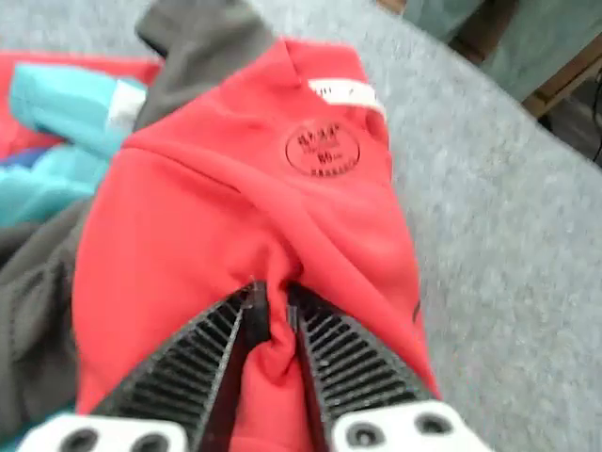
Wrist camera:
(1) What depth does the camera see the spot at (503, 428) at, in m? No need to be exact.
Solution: approx. 0.22 meters
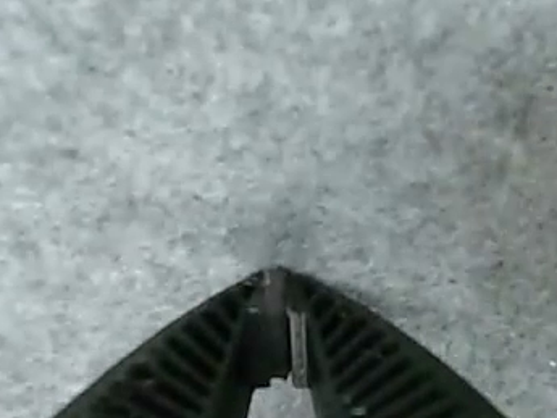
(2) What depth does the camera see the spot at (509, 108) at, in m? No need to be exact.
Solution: approx. 0.12 meters
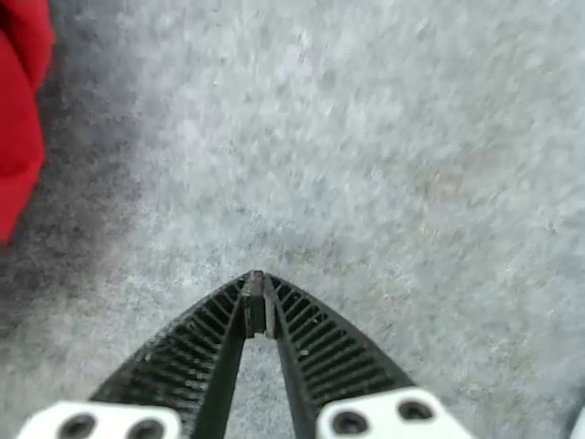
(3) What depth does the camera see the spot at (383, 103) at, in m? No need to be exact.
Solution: approx. 0.17 meters
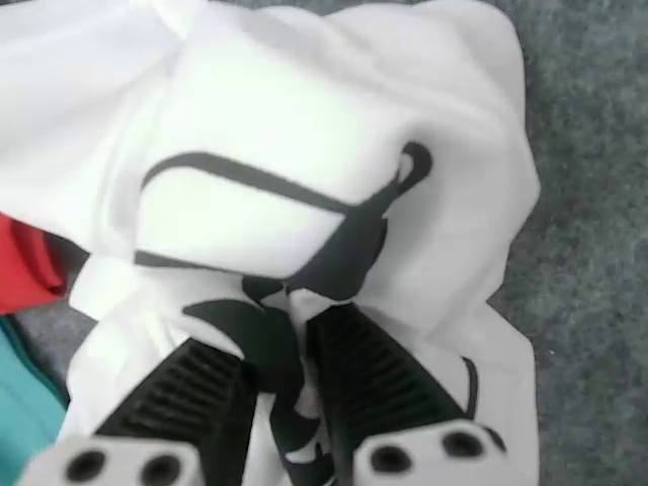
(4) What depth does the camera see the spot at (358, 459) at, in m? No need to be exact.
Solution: approx. 0.07 meters
